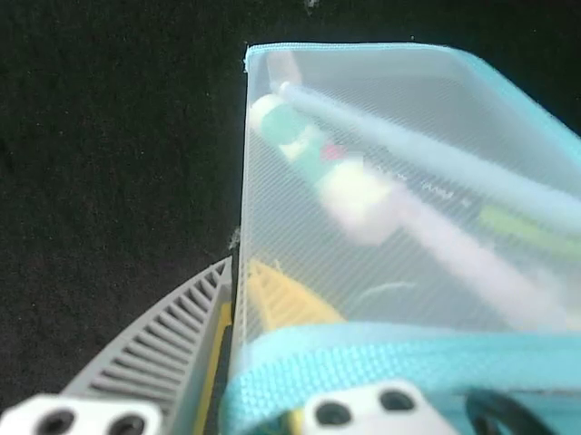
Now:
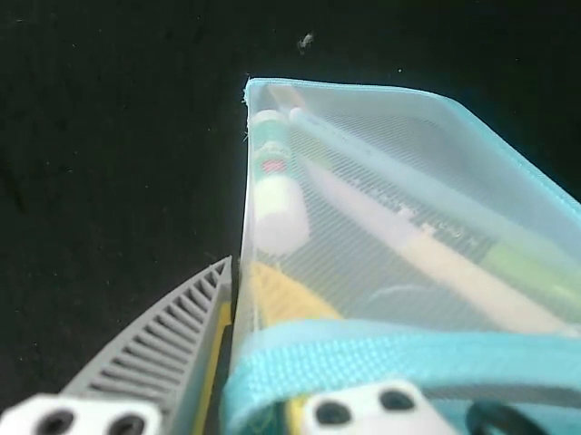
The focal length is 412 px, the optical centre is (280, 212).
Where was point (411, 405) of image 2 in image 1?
on the gripper
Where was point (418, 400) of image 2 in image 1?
on the gripper
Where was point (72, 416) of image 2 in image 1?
on the gripper
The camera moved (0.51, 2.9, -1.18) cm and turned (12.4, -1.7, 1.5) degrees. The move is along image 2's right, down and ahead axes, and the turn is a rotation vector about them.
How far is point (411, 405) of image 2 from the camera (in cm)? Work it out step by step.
In image 1: it moves with the camera, so can't triangulate
Depth by eye ≈ 7.5 cm
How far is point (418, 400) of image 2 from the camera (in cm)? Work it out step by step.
In image 1: it moves with the camera, so can't triangulate
Depth by eye ≈ 7.5 cm
